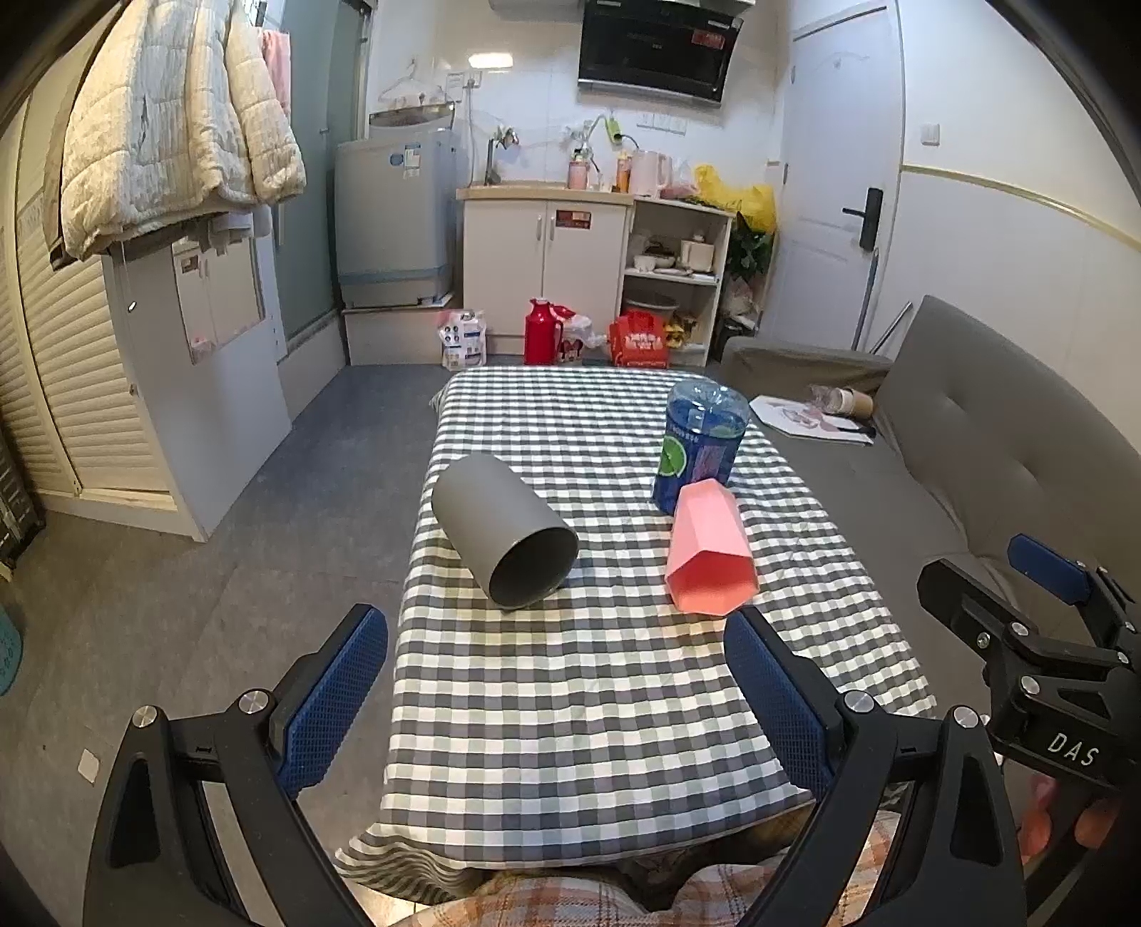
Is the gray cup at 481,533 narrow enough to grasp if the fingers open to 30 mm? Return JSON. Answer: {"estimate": false}
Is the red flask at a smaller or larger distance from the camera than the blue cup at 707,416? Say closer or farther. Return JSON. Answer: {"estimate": "farther"}
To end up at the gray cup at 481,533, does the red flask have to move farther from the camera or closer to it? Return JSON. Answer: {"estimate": "closer"}
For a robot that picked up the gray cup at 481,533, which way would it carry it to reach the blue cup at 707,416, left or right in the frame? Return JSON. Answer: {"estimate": "right"}
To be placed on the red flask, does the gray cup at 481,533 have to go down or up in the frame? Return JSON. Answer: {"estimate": "up"}
